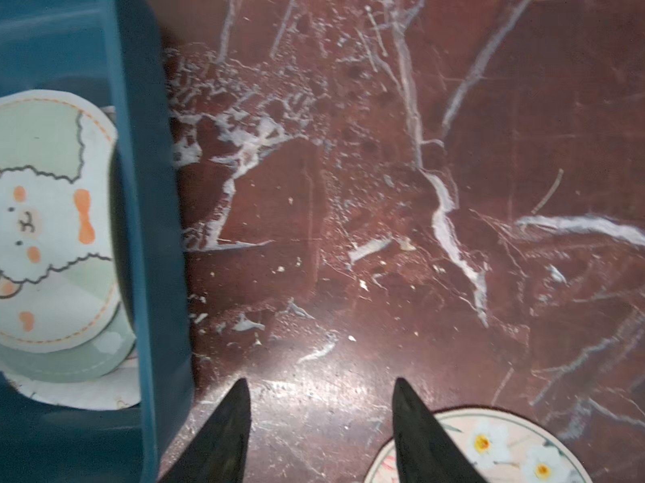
* **camera-to-round rose-printed coaster at <512, 450> distance:** 201 millimeters
* **horizontal and vertical TCP correction for the round rose-printed coaster at <512, 450>:** 143 millimeters to the right; 134 millimeters down
